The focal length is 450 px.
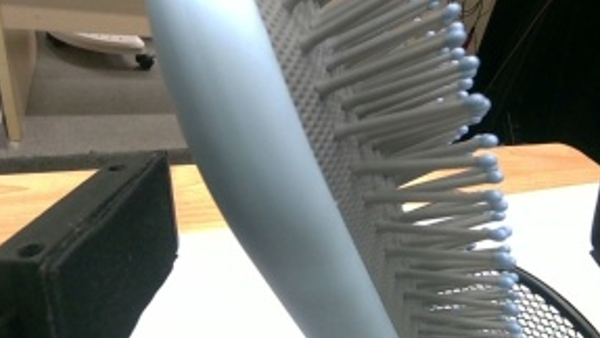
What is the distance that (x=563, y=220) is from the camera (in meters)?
0.376

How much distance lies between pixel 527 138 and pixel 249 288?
56.43 inches

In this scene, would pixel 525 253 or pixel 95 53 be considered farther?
pixel 95 53

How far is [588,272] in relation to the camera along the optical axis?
0.327 metres

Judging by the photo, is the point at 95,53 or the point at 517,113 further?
the point at 95,53

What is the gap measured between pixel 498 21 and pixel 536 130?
0.410 metres

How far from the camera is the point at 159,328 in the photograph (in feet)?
0.770

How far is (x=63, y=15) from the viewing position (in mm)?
1140

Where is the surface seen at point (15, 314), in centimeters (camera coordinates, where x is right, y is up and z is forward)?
(-3.5, -1.8, 6.0)

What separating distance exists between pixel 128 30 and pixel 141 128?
13.06 inches

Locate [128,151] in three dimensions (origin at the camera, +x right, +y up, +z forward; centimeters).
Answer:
(-48.9, 5.4, 133.9)

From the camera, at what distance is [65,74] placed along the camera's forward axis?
160.1 cm

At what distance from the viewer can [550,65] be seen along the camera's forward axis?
127.3 centimetres

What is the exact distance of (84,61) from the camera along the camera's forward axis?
1.698 meters

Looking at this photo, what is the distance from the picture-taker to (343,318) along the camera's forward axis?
6.5 centimetres

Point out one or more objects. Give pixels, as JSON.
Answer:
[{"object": "pale blue plastic hairbrush", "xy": [312, 149]}]

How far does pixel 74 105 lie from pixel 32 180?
1271 millimetres

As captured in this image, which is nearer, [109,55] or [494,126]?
[494,126]
